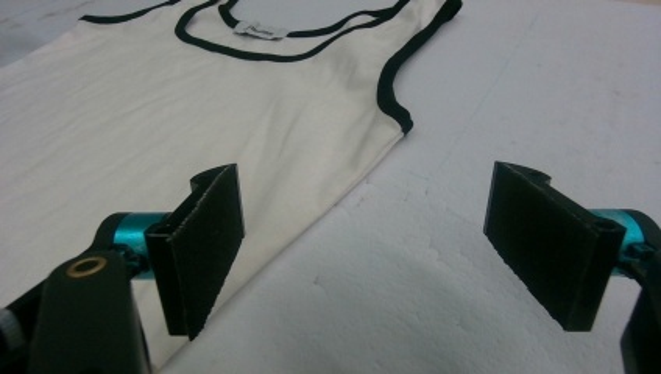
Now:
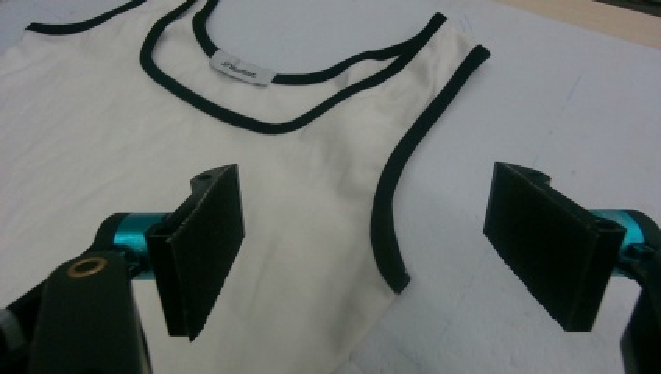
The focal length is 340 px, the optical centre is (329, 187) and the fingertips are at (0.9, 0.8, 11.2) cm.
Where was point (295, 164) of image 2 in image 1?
[310, 76]
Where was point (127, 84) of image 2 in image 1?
[164, 47]
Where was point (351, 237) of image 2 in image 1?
[361, 109]
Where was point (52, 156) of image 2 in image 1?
[102, 90]
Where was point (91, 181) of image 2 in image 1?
[136, 101]
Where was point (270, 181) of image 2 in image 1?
[290, 86]
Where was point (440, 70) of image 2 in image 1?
[424, 13]
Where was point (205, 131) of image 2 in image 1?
[232, 66]
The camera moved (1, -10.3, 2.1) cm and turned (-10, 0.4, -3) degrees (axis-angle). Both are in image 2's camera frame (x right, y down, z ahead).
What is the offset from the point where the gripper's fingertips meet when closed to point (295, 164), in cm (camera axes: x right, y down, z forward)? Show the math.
In image 1: (310, 76)
Lens distortion: small
Corrected for the turn = (310, 76) rotated by (10, -0.4, 3) degrees = (314, 5)
Disparity in y = 5 - 164 = -159 px
Pixels from centre = 5 - 187 = -182 px
Depth = (focal length · move down - pixels from centre · move ahead) / disparity = (340 · (-10.3) - (-182) · 2.1) / (-159) = (-3502 - (-382.2)) / (-159) = -3119.8 / (-159) = 19.6 cm
Right of the camera = (x - centre x) · depth / focal length = (295 - 329) · 19.6 / 340 = -2.0 cm
Down from the camera = (y - centre y) · depth / focal length = (164 - 187) · 19.6 / 340 = -1.3 cm
Offset = (right, down, depth) - fingertips = (-2.0, -1.3, 19.6) - (0.9, 0.8, 11.2) = (-2.9, -2.1, 8.4) cm
Between the fingers? no
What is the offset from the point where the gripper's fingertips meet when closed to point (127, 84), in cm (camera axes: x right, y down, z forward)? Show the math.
In image 1: (164, 47)
Lens distortion: small
Corrected for the turn = (164, 47) rotated by (10, -0.4, 3) degrees = (155, -39)
Disparity in y = -39 - 84 = -123 px
Pixels from centre = -39 - 187 = -226 px
Depth = (focal length · move down - pixels from centre · move ahead) / disparity = (340 · (-10.3) - (-226) · 2.1) / (-123) = (-3502 - (-474.6)) / (-123) = -3027.4 / (-123) = 24.6 cm
Right of the camera ≈ -14.8 cm
Down from the camera ≈ -7.6 cm
Offset = (right, down, depth) - fingertips = (-14.8, -7.6, 24.6) - (0.9, 0.8, 11.2) = (-15.7, -8.4, 13.4) cm
Between the fingers? no
